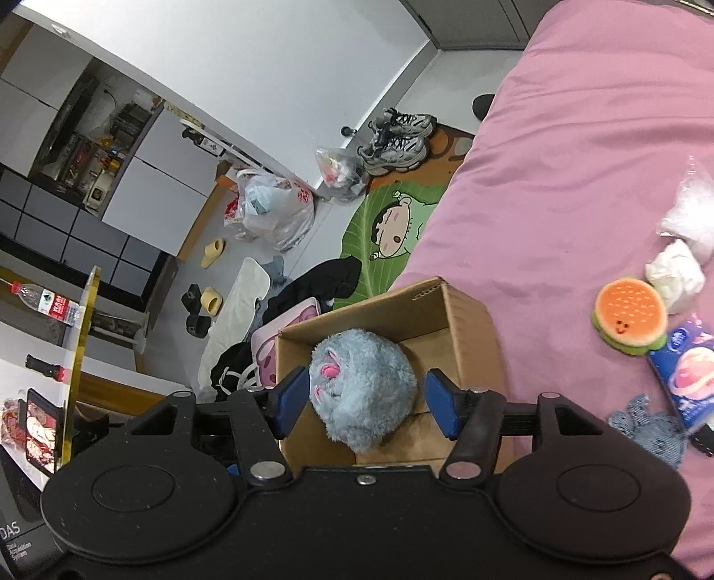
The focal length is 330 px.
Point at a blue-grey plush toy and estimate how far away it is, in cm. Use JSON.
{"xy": [371, 393], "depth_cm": 23.3}
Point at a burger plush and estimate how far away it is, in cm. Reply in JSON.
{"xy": [632, 315], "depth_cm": 16.7}
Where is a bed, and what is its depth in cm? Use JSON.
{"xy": [558, 147], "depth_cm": 25.4}
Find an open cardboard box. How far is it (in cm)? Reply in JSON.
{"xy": [464, 312], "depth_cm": 20.6}
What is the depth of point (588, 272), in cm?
21.8
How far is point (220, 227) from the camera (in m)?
1.838
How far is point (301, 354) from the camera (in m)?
0.281
